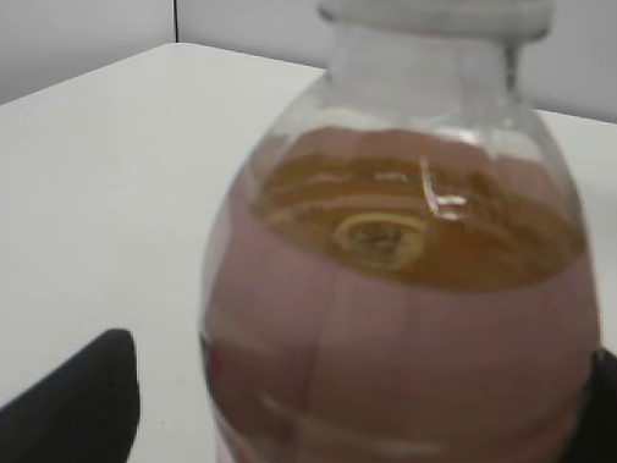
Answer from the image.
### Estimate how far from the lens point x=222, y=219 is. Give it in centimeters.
Maybe 35.8 centimeters.

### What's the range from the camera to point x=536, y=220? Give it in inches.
Roughly 15.3 inches.

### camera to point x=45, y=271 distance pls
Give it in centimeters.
It's 31.2 centimeters away.

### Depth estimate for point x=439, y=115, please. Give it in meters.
It's 0.543 meters away.

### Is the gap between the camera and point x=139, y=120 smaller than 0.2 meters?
nope

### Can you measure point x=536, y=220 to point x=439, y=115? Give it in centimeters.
They're about 18.6 centimeters apart.

